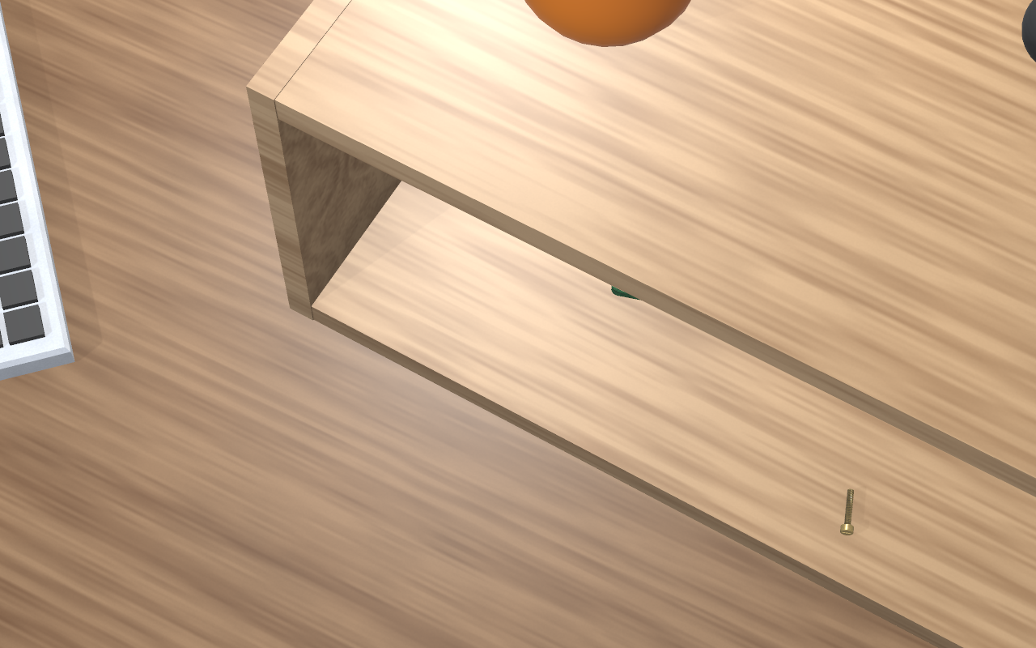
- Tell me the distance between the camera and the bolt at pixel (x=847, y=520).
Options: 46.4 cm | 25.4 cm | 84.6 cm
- 84.6 cm
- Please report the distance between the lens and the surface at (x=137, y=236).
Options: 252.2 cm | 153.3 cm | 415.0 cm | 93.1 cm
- 93.1 cm
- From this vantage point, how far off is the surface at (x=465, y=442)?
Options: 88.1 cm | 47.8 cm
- 88.1 cm
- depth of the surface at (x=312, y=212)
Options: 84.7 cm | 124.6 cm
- 84.7 cm
